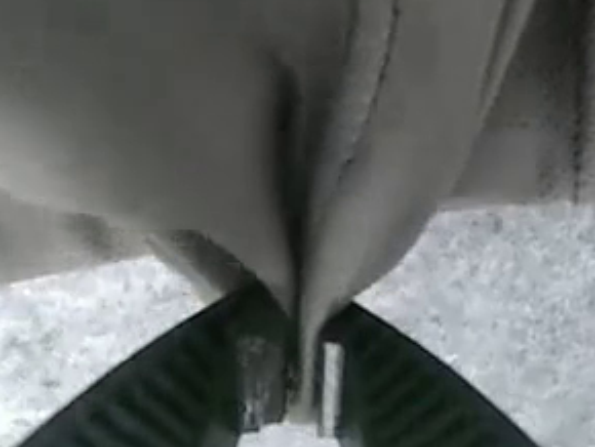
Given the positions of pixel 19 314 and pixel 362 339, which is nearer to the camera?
pixel 362 339

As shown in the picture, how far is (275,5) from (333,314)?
0.04 metres

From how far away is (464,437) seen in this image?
102mm

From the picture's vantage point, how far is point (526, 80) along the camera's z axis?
0.404 feet

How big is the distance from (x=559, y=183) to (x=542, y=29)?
0.02 metres

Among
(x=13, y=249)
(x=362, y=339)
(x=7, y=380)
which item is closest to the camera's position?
(x=362, y=339)

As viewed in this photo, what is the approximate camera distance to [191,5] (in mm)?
120

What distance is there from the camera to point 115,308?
16.0cm

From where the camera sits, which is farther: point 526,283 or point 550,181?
point 526,283

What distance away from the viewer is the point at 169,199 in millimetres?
127

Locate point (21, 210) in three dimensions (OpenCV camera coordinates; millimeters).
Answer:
(-40, -2, 139)

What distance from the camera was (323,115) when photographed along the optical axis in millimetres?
126

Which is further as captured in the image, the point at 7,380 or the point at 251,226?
the point at 7,380

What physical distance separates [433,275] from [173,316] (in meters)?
0.04

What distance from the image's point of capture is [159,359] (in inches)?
4.54

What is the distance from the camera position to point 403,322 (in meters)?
0.16

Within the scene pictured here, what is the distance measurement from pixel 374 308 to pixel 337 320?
2.7cm

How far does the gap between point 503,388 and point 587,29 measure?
0.07 meters

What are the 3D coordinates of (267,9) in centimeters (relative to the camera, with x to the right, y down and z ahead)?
(-0.4, -2.8, 12.1)

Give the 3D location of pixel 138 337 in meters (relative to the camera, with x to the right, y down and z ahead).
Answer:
(-0.027, 0.020, 0.164)

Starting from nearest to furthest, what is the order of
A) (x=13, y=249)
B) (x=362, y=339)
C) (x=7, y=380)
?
(x=362, y=339) → (x=13, y=249) → (x=7, y=380)

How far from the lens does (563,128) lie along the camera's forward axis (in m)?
0.13

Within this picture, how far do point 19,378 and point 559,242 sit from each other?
0.319ft
